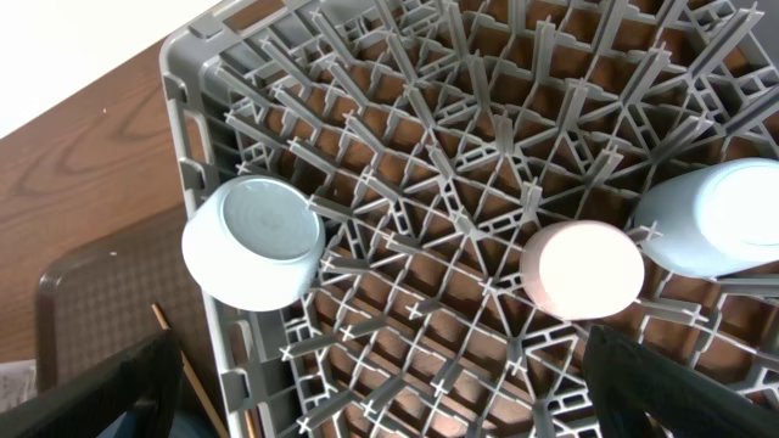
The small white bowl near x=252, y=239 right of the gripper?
no
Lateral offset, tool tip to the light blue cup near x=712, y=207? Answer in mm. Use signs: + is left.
-182
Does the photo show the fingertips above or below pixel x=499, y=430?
above
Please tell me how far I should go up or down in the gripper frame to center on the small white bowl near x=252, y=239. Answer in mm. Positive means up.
-67
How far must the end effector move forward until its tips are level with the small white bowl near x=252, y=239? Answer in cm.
19.0
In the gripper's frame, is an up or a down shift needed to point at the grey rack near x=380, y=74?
up
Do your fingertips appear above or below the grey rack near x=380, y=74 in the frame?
below
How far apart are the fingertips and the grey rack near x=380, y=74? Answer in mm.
361
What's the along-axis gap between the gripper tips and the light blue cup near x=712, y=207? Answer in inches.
5.1
